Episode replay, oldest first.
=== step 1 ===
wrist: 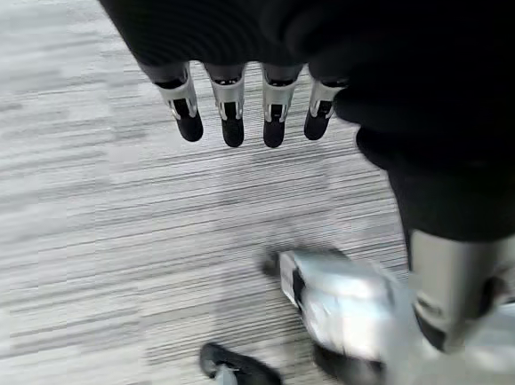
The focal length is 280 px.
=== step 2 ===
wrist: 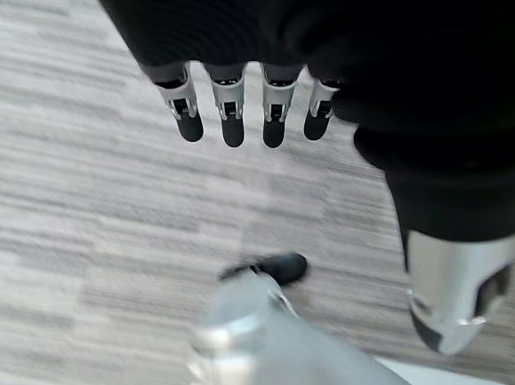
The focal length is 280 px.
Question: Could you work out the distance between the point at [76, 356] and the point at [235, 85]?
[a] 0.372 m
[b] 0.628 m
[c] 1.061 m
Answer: b

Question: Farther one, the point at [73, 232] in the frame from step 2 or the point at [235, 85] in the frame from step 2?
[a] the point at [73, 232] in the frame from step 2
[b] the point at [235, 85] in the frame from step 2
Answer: a

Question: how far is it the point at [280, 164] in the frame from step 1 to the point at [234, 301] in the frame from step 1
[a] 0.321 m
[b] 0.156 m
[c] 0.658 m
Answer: a

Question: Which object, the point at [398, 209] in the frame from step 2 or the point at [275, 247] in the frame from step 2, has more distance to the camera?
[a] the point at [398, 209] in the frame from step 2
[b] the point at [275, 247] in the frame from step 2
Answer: b

